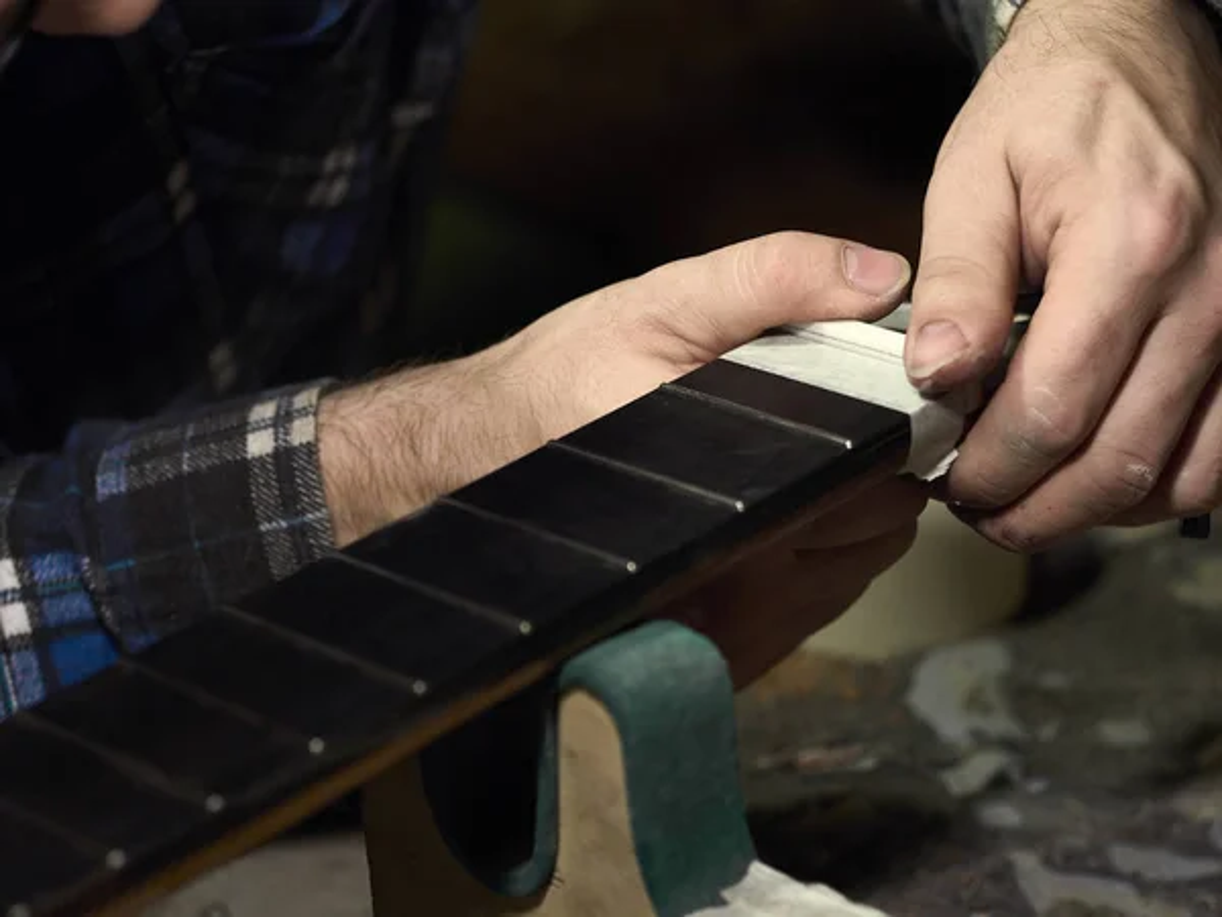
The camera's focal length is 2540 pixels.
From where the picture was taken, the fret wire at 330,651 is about 57cm away.
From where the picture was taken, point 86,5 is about 69cm away.
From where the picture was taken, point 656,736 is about 58cm away.
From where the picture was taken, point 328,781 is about 55cm away.
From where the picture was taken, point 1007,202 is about 71cm away.
